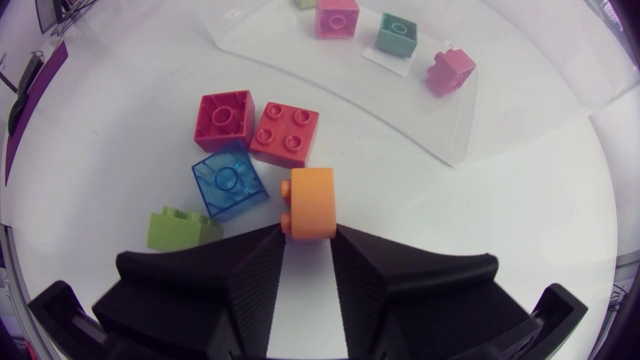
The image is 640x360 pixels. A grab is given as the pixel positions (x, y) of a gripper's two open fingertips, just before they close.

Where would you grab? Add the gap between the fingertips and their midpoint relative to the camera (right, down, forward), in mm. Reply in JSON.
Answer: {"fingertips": [[428, 59], [461, 100]], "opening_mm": 45, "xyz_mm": [110, -74, 153]}

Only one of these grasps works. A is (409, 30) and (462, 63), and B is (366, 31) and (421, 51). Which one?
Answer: B

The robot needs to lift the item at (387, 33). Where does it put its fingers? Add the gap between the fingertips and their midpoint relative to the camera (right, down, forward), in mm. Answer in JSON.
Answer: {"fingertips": [[366, 38], [418, 48]], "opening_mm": 49, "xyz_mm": [72, -109, 166]}

